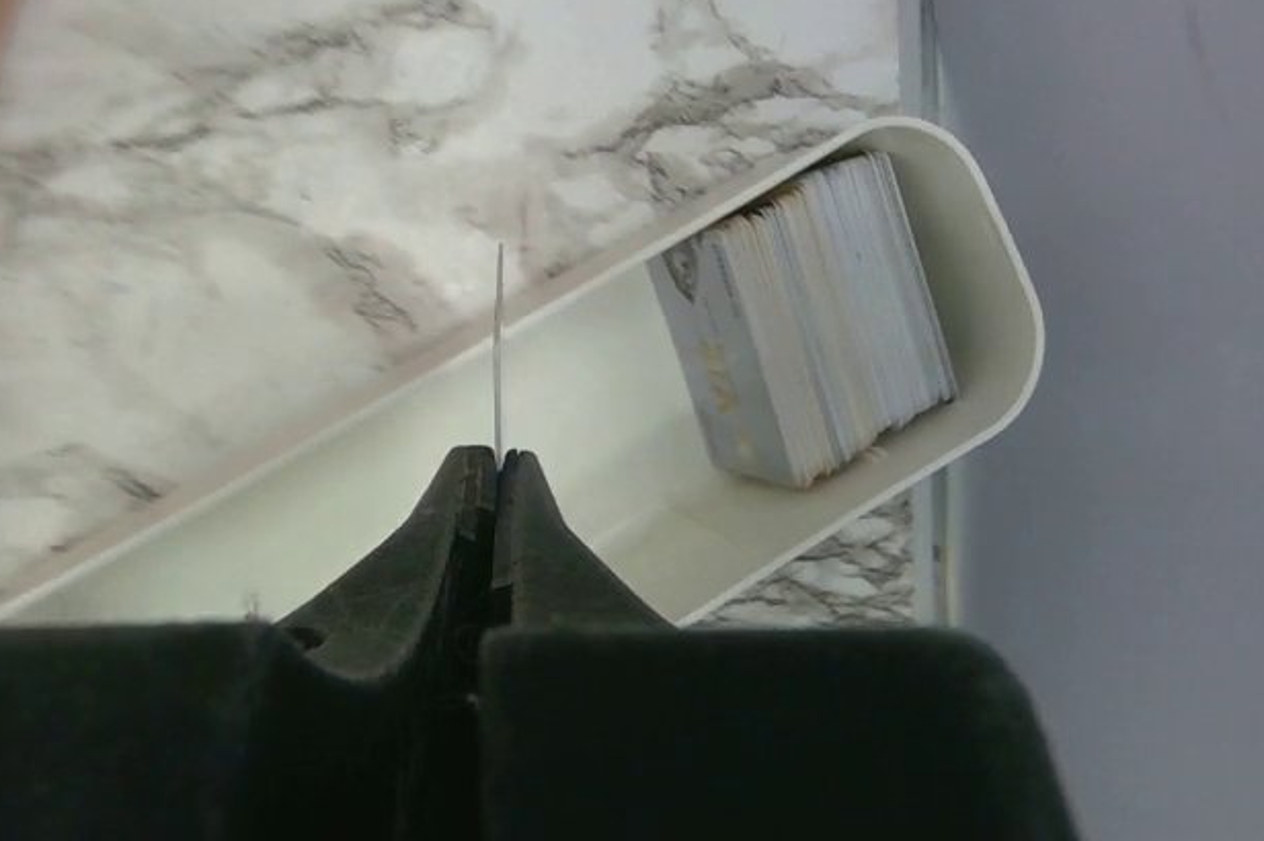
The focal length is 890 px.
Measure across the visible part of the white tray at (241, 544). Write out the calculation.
Real size ~ 10.6 cm
Opposite edges: (689, 208), (856, 514)
Apparent size = sqrt((856 - 689)**2 + (514 - 208)**2) = 349 px
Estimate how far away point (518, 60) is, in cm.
31.1
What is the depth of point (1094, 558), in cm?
32.5
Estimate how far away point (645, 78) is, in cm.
32.1
